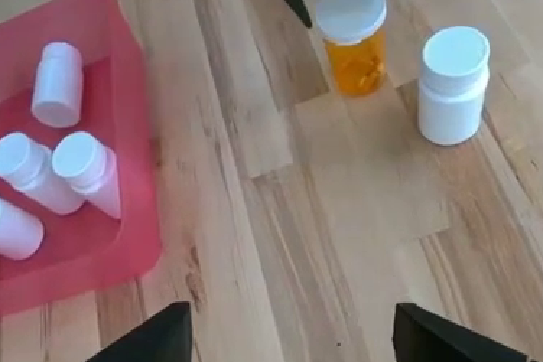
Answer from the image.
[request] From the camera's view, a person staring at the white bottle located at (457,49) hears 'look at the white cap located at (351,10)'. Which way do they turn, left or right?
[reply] left
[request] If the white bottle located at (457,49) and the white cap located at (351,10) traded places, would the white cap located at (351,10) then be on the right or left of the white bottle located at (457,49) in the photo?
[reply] right
